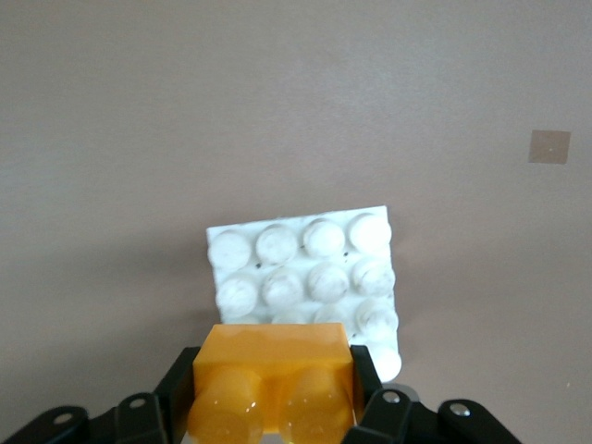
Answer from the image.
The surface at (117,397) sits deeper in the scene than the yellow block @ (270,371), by one hundred thirty-five millimetres.
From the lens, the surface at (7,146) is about two hundred forty-two millimetres away.
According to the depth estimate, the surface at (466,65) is two hundred forty-six millimetres from the camera.
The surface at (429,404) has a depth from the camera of two hundred eighty-six millimetres.
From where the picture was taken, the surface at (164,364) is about two hundred seventy-one millimetres away.
